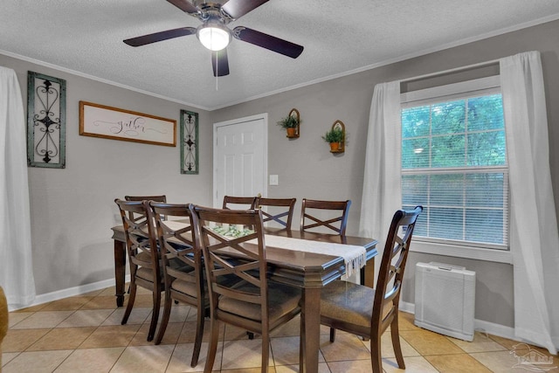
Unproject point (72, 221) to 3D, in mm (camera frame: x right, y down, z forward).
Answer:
(-2146, 363, 2992)

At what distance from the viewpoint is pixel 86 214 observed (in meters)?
3.09

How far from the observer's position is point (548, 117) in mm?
2041

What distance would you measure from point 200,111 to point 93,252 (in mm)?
2293

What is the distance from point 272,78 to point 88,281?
117 inches

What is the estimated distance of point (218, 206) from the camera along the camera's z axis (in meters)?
4.36

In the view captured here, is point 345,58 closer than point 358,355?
No

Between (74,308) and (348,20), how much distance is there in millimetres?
3371

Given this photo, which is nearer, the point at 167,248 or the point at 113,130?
the point at 167,248

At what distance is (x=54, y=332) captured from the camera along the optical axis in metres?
2.21

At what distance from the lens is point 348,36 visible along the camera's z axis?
229 centimetres

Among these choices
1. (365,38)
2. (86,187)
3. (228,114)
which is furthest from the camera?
(228,114)

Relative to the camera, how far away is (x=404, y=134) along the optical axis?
269cm

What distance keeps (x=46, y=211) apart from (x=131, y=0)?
219cm

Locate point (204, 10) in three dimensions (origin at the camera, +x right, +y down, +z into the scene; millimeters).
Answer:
(-419, -990, 1616)

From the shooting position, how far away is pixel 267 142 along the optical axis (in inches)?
145

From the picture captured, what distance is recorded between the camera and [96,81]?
3146 millimetres

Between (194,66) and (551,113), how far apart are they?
296 cm

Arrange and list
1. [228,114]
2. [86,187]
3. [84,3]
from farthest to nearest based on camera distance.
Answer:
[228,114]
[86,187]
[84,3]

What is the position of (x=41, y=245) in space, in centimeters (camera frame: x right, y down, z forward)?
(-230, 57, 279)

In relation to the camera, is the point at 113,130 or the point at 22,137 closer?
the point at 22,137

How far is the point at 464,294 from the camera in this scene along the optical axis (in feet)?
7.02

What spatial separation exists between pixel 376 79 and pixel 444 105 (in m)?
0.68
